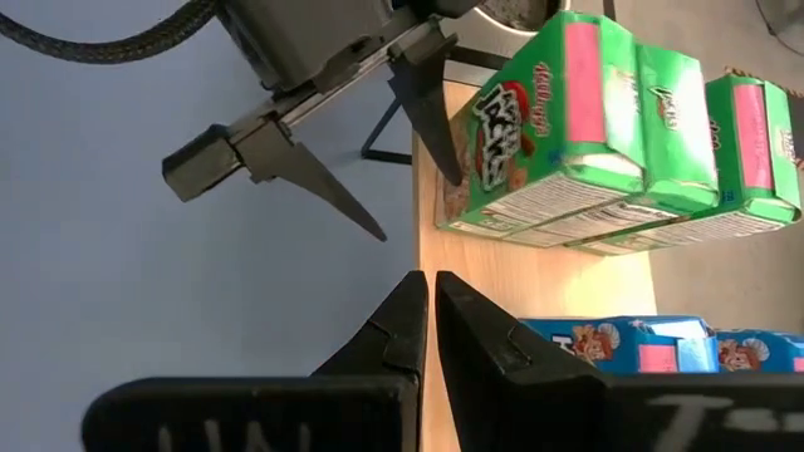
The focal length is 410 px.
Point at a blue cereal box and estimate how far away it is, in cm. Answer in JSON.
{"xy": [626, 344], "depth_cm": 15.3}
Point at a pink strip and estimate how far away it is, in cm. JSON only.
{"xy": [582, 33], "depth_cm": 16.9}
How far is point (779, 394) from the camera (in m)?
0.04
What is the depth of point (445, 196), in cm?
25.9
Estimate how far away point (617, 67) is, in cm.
17.1
